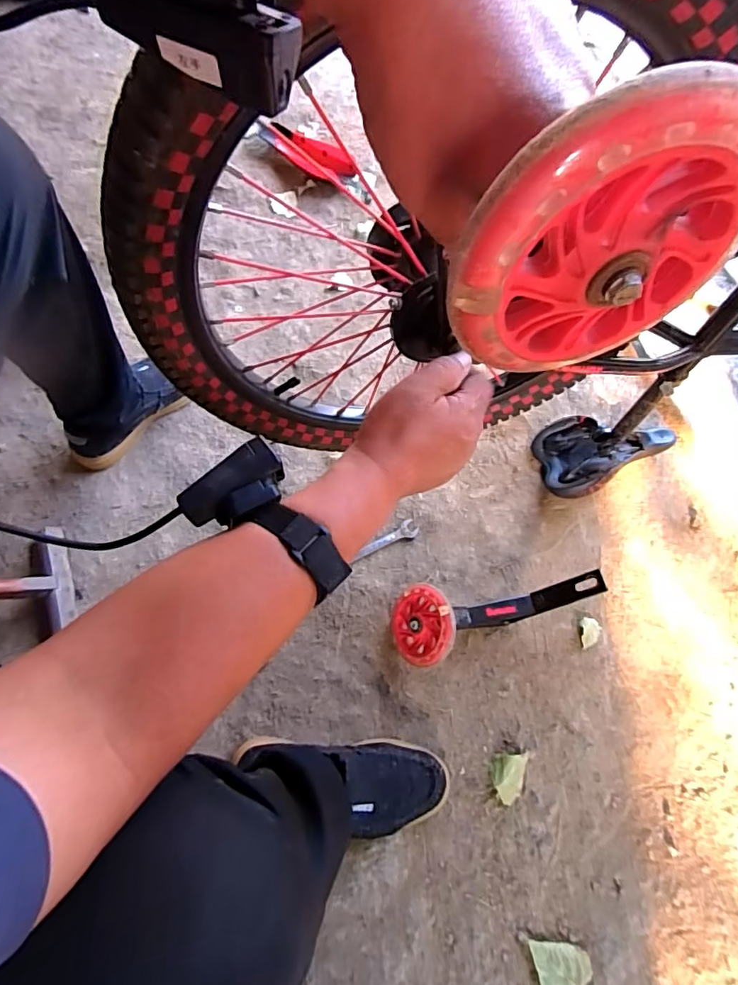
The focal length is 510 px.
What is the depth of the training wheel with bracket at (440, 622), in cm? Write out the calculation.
Edges: (397, 652), (597, 568)
True span ≈ 30.7 cm
Apparent span = √((597 − 397)² + (652 − 568)²) = 217 px
Depth = focal length × true span / apparent span = 510 × 30.7 / 217 = 72.2 cm
